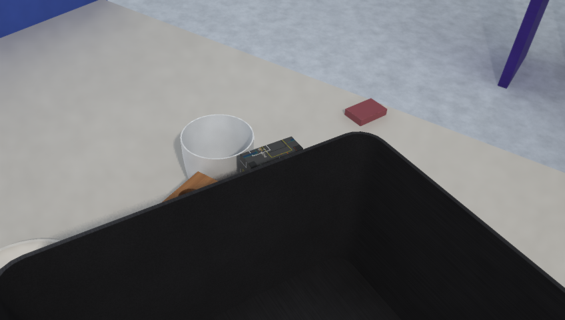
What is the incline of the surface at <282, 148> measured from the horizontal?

0°

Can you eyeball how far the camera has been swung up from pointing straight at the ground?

49°

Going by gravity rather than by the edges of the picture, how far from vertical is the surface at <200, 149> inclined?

6°

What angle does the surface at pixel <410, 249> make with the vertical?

0°

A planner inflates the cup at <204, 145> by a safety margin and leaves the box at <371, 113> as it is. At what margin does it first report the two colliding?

7.2 inches

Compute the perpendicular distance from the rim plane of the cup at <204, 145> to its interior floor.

2.5 inches

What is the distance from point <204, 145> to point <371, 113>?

9.7 inches

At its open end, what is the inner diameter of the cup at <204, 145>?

3.1 inches

